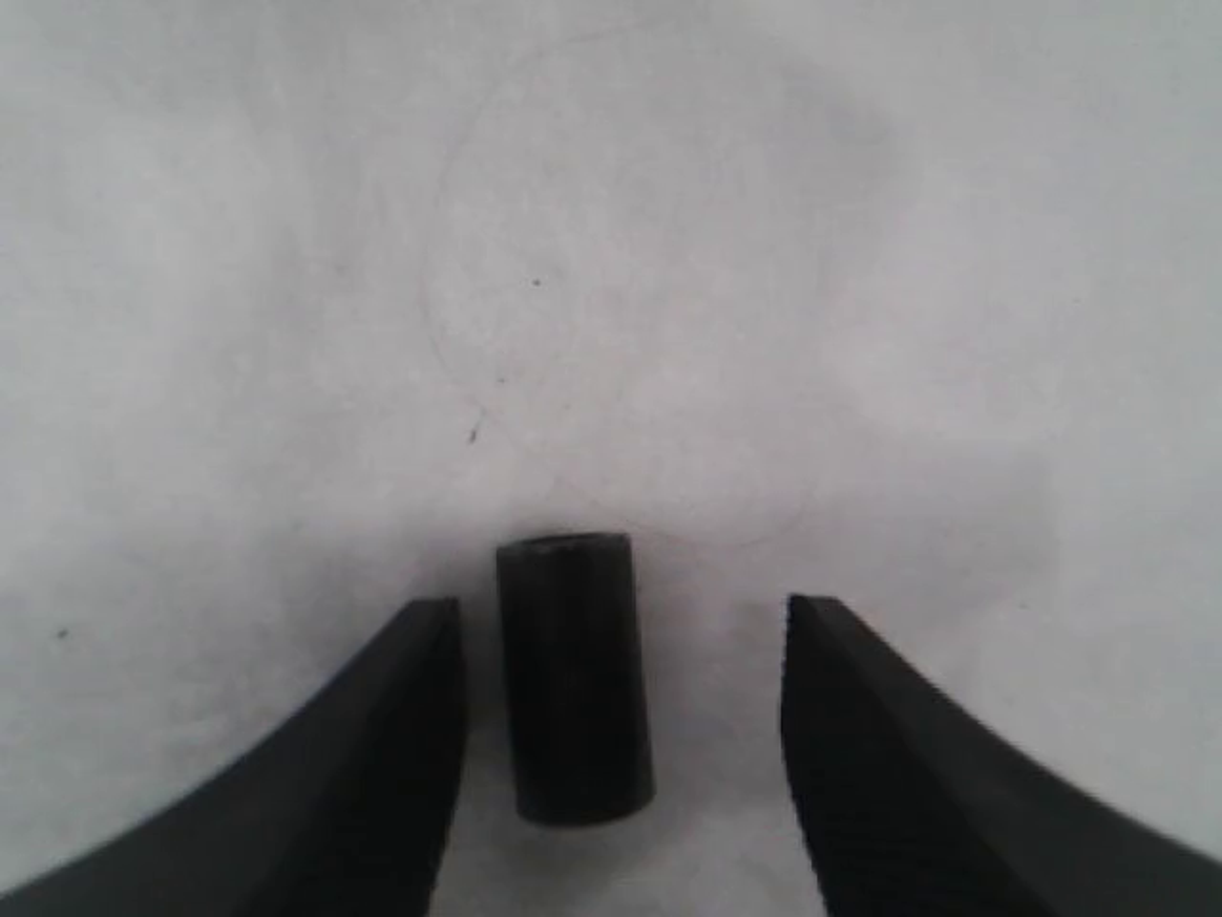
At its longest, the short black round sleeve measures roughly three centimetres.
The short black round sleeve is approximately two centimetres in width.
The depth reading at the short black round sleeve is eleven centimetres.
